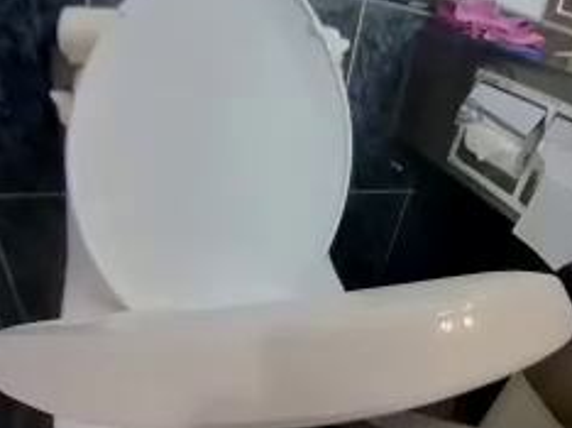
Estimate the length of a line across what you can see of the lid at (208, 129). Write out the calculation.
Actual size ≈ 33.7 cm
Endpoints: (72, 129), (348, 129)
Apparent size = 348 − 72 = 276 px
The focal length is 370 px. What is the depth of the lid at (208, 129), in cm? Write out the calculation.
Depth = focal length × actual size ÷ apparent size = 370 × 33.7 ÷ 276 = 45.2 cm
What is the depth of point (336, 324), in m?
0.071
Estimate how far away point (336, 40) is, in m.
0.582
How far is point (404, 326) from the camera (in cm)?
6.9
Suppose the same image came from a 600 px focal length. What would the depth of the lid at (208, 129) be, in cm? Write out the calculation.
Depth = focal length × actual size ÷ apparent size = 600 × 33.7 ÷ 276 = 73.3 cm
